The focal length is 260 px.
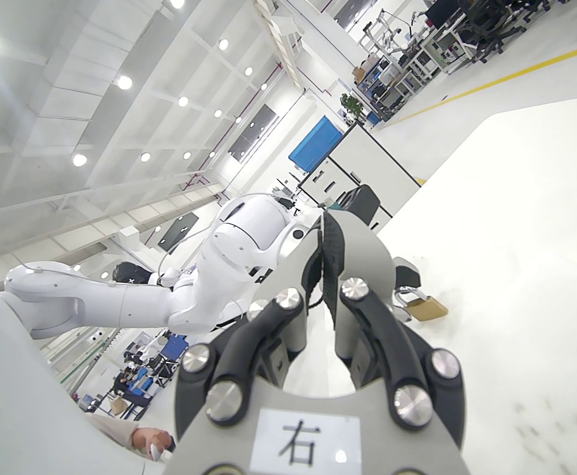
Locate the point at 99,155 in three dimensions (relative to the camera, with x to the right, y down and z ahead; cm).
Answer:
(-307.4, -133.4, 415.3)

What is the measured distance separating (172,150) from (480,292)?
6.356 m

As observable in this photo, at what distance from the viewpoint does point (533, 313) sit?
20.8cm

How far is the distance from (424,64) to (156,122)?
5538mm

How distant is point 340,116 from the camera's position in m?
5.934

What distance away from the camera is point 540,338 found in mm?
191

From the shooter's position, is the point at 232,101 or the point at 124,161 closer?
the point at 124,161

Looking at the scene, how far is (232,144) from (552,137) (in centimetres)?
657.4

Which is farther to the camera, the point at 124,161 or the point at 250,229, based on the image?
the point at 124,161

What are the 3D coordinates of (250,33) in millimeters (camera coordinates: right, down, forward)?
(-734, -3948, 4665)

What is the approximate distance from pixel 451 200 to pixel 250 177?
6060 mm

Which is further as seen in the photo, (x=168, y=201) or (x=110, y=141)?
(x=168, y=201)

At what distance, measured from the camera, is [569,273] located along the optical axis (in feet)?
0.655

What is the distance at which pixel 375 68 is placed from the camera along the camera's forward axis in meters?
5.200

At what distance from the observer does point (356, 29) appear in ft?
18.096

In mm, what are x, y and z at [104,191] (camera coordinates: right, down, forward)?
(-3432, -870, 4816)

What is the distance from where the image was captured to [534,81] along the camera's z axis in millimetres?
1797

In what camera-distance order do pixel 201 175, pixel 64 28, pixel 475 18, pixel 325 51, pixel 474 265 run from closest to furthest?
pixel 474 265, pixel 64 28, pixel 475 18, pixel 325 51, pixel 201 175

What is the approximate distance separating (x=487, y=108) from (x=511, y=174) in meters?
2.760

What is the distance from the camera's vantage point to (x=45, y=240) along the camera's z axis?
434.7 cm

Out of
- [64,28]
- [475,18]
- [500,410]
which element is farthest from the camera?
[475,18]

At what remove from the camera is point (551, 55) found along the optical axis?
5.864ft

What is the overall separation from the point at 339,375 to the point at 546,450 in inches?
11.41
